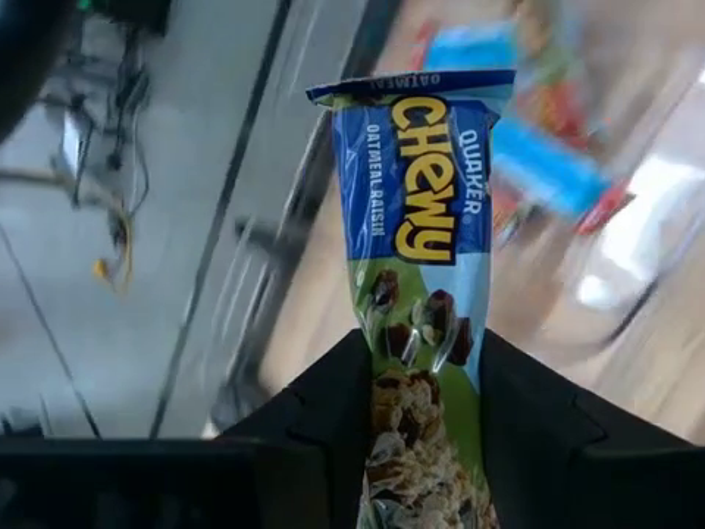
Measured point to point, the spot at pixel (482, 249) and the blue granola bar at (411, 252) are 1.3 cm apart.
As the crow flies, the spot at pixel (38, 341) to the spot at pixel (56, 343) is 43.3 cm.
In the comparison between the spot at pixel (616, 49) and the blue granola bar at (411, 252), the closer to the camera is the blue granola bar at (411, 252).
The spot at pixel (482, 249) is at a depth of 8.6 cm.
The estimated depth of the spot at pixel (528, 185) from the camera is 28.5 cm.
